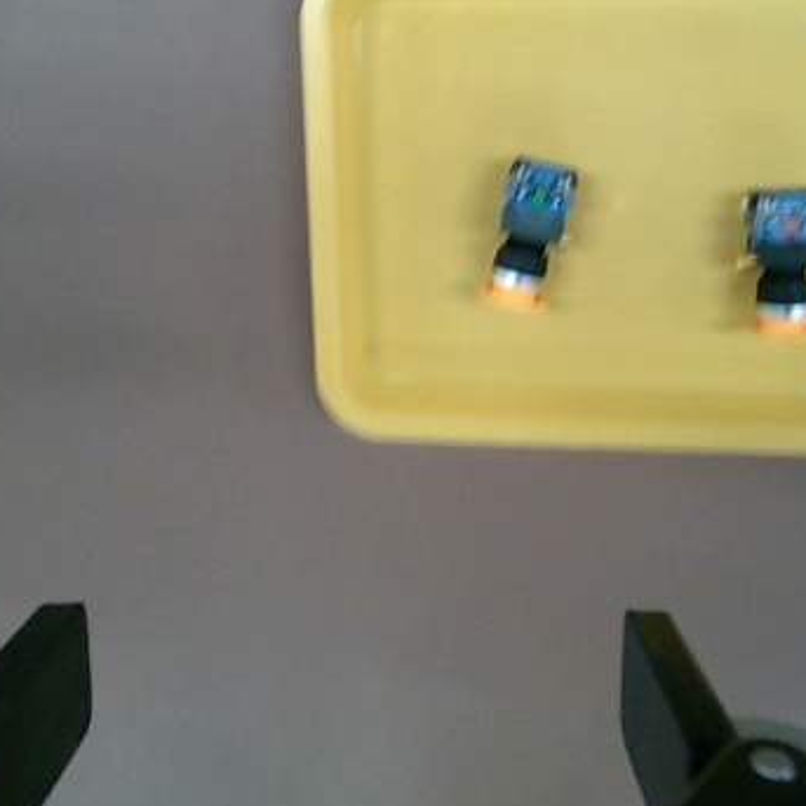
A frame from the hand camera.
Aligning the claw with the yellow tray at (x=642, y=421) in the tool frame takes 13 cm right and 5 cm down.
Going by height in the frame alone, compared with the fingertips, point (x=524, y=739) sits lower.
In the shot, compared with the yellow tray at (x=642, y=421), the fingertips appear lower.
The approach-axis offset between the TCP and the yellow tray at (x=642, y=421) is 34 cm.
